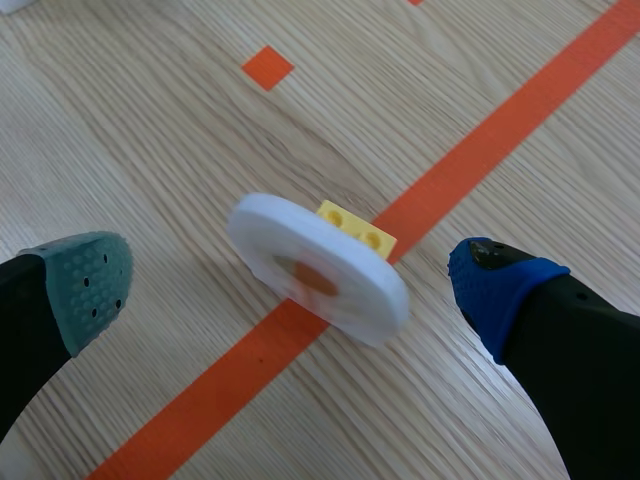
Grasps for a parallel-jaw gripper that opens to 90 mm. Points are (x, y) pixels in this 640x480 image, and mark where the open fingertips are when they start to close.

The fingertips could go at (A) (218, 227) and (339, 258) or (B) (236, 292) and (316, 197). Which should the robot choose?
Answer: B

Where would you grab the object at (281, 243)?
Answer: [[290, 317], [347, 224]]

